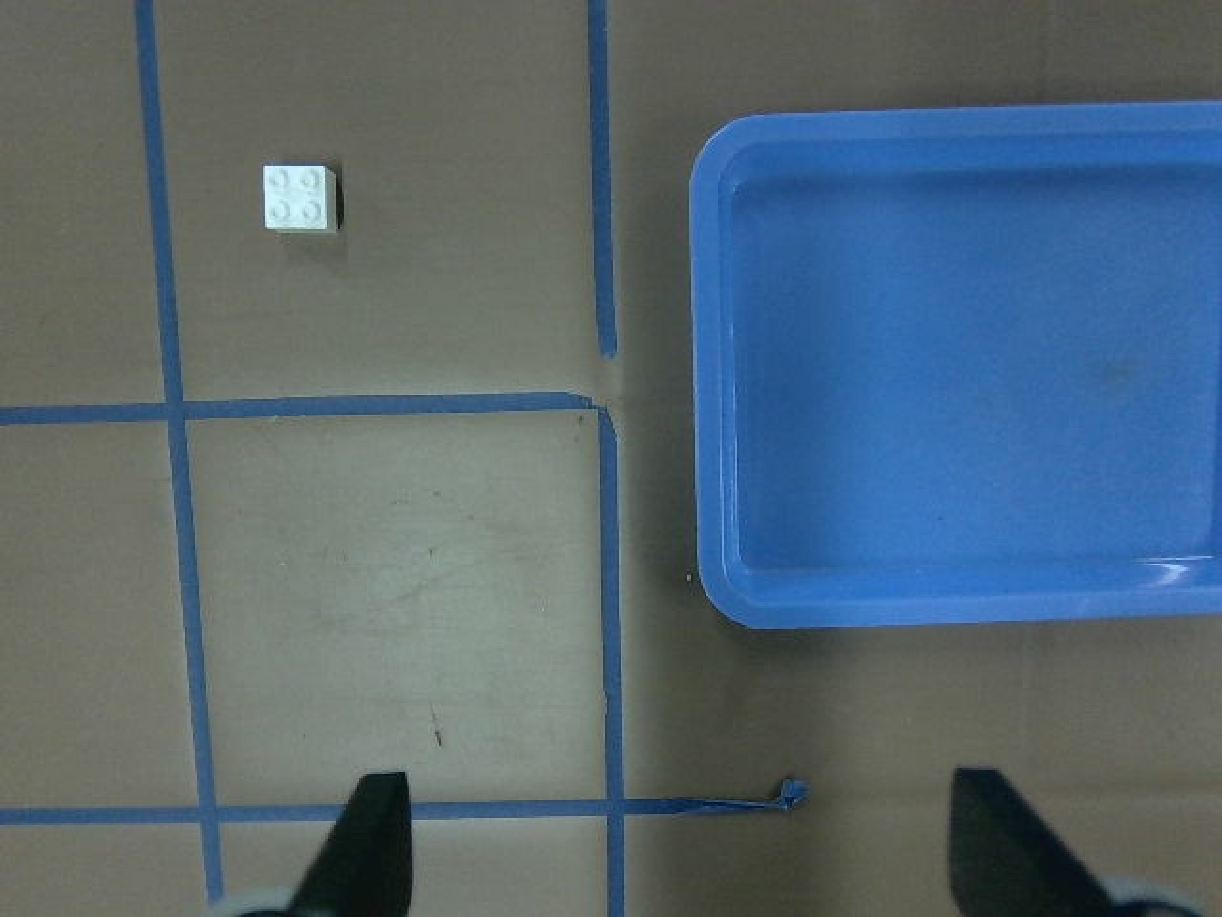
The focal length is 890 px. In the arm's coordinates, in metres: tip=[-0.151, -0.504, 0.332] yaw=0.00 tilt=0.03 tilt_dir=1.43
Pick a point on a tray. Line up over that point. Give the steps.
Tray: pixel (965, 365)
Where the gripper would land: (640, 515)
Error right in the picture ~ 0.180 m
Error up in the picture ~ 0.081 m
Picture right, in the arm's axes = (cos(yaw), sin(yaw)) = (cos(0.00), sin(0.00)) = (1.000, 0.000)
Picture up, in the arm's axes = (-sin(yaw), cos(yaw)) = (0.000, 1.000)
Move = error right * picture right + error up * picture up = 0.180 * (1.000, 0.000) + 0.081 * (0.000, 1.000) = (0.180, 0.081) m
Goal = tip + move = (-0.151, -0.504) + (0.180, 0.081) = (0.029, -0.423) m
Length of the move = sqrt(0.180**2 + 0.081**2) = 0.197 m
Lined up already (within 0.02 m)? 0.197 >= 0.02, so no
